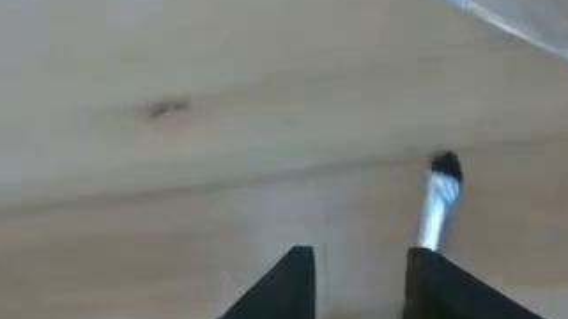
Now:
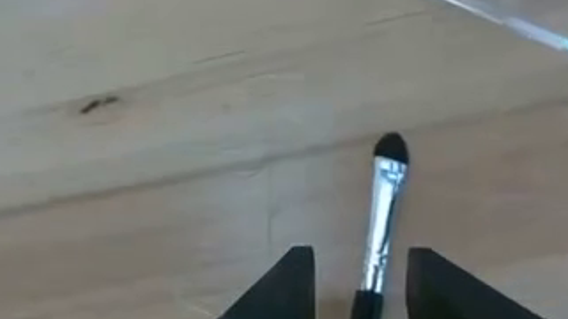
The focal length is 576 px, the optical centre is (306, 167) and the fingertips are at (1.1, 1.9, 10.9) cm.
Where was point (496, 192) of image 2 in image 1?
[546, 214]
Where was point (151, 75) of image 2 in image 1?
[213, 86]
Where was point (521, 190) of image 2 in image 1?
out of view
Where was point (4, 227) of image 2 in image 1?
[65, 219]
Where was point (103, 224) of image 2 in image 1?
[159, 222]
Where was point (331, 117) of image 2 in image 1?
[387, 134]
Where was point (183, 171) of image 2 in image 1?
[240, 176]
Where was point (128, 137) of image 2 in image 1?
[188, 141]
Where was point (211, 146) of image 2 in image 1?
[269, 154]
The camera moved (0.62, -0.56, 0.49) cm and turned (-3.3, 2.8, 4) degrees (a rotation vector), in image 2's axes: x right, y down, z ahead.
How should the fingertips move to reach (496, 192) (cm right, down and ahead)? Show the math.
In image 1: (546, 214)
Lens distortion: small
With the camera's turn undone = (546, 214) rotated by (3.3, -2.8, -4) degrees = (515, 165)
Parallax in y = 165 - 192 = -27 px
Pixels from centre = 165 - 167 = -2 px
Depth = (focal length × move down - pixels from centre × move ahead) / parallax = (576 × (-0.56) - (-2) × 0.49) / (-27) = (-322.56 - (-0.98)) / (-27) = -321.58 / (-27) = 11.9 cm
Right of the camera = (x - centre x) × depth / focal length = (496 - 306) × 11.9 / 576 = 3.9 cm
Down from the camera = (y - centre y) × depth / focal length = (192 - 167) × 11.9 / 576 = 0.5 cm
Offset = (right, down, depth) - fingertips = (3.9, 0.5, 11.9) - (1.1, 1.9, 10.9) = (2.8, -1.4, 1.0) cm
Would the fingertips close on that exact spot? maybe
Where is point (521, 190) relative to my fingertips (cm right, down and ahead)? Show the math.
In image 1: out of view, so can't triangulate
Estimated depth ≈ 12.5 cm
Right of the camera = (x - centre x) × depth / focal length = (521 - 306) × 12.5 / 576 = 4.7 cm
Down from the camera = (y - centre y) × depth / focal length = (190 - 167) × 12.5 / 576 = 0.5 cm
Offset = (right, down, depth) - fingertips = (4.7, 0.5, 12.5) - (1.1, 1.9, 10.9) = (3.6, -1.4, 1.6) cm
Would the fingertips close on that exact spot? no
